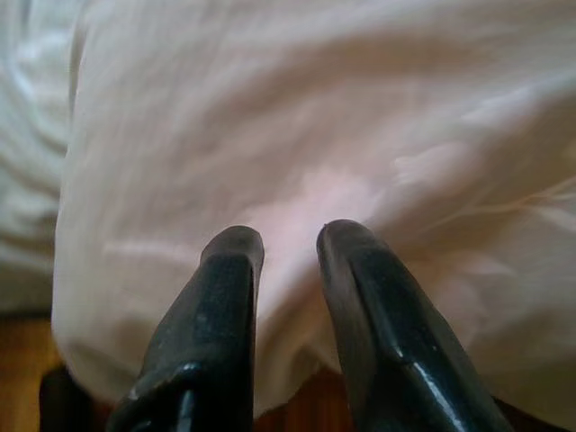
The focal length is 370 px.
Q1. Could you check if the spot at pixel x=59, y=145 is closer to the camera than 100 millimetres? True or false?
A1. false

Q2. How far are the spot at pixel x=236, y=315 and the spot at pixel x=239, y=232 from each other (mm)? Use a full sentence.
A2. A string stretched from the spot at pixel x=236, y=315 to the spot at pixel x=239, y=232 would measure 33 millimetres.

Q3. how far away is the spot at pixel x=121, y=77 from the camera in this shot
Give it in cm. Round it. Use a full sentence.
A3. The distance from the camera to the spot at pixel x=121, y=77 is 18 centimetres.

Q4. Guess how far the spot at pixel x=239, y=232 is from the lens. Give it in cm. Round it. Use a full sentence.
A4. From the viewpoint of this photo, the spot at pixel x=239, y=232 is 9 centimetres away.

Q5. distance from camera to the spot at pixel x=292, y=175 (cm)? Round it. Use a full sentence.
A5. The range from the camera to the spot at pixel x=292, y=175 is 14 centimetres.

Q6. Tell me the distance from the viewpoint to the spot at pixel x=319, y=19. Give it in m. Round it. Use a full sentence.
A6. The distance from the camera to the spot at pixel x=319, y=19 is 0.14 metres.

